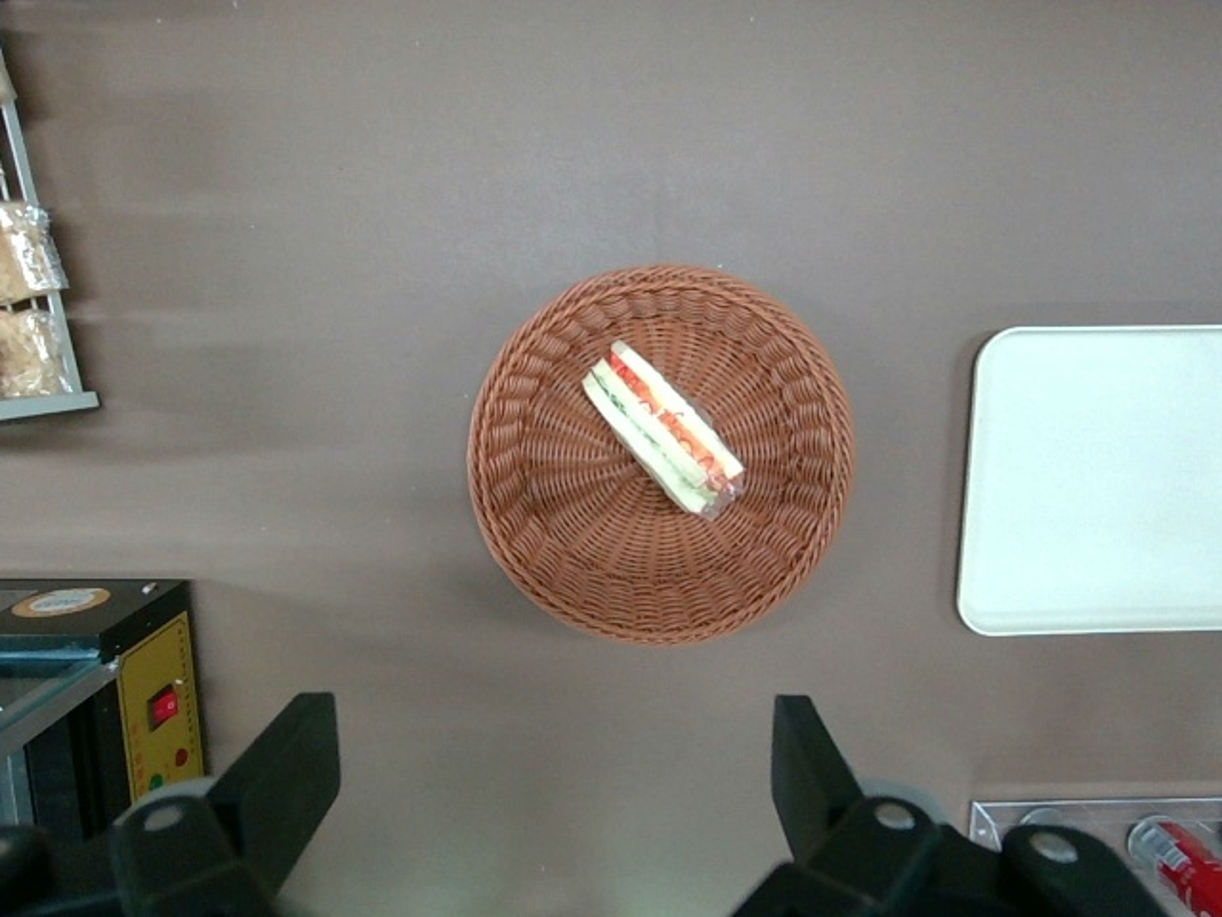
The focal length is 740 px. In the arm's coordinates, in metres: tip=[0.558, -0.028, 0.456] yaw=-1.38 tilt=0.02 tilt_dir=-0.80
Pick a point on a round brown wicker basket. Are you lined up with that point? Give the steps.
Round brown wicker basket: pixel (543, 535)
Spot straight below the gripper: (589, 448)
Error right in the picture ≈ -0.039 m
Error up in the picture ≈ -0.071 m
Picture right, in the arm's axes = (cos(yaw), sin(yaw)) = (cos(-1.38), sin(-1.38)) = (0.190, -0.982)
Picture up, in the arm's axes = (-sin(yaw), cos(yaw)) = (0.982, 0.190)
Move = error right × picture right + error up × picture up = -0.039 × (0.190, -0.982) + (-0.071) × (0.982, 0.190) = (-0.077, 0.025) m
Target = tip + move = (0.558, -0.028) + (-0.077, 0.025) = (0.481, -0.003) m
Distance to move = √((-0.077)² + 0.025²) = 0.081 m
Lined up (within 0.02 m)? 0.081 ≥ 0.02, so no
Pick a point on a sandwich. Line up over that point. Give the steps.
Sandwich: pixel (657, 428)
Spot straight below the gripper: (589, 448)
Error right in the picture ≈ 0.049 m
Error up in the picture ≈ 0.023 m
Picture right, in the arm's axes = (cos(yaw), sin(yaw)) = (cos(-1.38), sin(-1.38)) = (0.190, -0.982)
Picture up, in the arm's axes = (-sin(yaw), cos(yaw)) = (0.982, 0.190)
Move = error right × picture right + error up × picture up = 0.049 × (0.190, -0.982) + 0.023 × (0.982, 0.190) = (0.032, -0.044) m
Target = tip + move = (0.558, -0.028) + (0.032, -0.044) = (0.590, -0.072) m
Distance to move = √(0.032² + (-0.044)²) = 0.054 m
Lined up already (within 0.02 m)? 0.054 ≥ 0.02, so no
